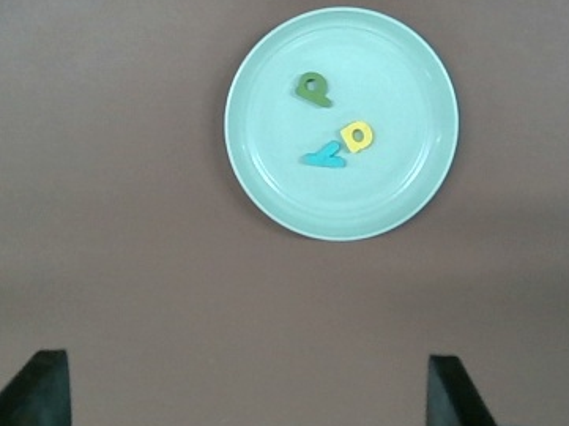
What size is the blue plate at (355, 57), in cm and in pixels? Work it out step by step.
Real span ≈ 19.9 cm
Edge pixels: (258, 207), (423, 41)
Apparent span = √((423 − 258)² + (207 − 41)²) = 234 px
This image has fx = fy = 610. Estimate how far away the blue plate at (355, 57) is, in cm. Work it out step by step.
Distance = focal length × real span ÷ apparent span = 610 × 19.9 ÷ 234 = 51.9 cm
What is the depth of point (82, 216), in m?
0.554
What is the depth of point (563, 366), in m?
0.565
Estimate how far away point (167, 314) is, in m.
0.564
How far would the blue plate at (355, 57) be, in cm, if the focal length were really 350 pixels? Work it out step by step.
Distance = focal length × real span ÷ apparent span = 350 × 19.9 ÷ 234 = 29.8 cm
